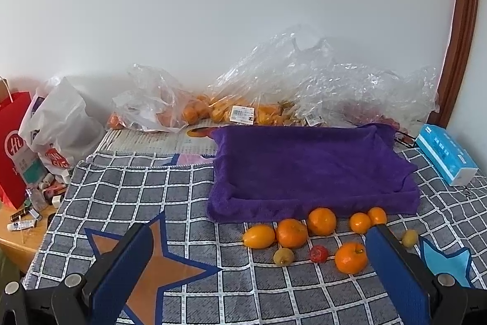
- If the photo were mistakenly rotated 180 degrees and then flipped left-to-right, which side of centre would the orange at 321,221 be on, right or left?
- right
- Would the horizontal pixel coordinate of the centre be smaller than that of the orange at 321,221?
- yes
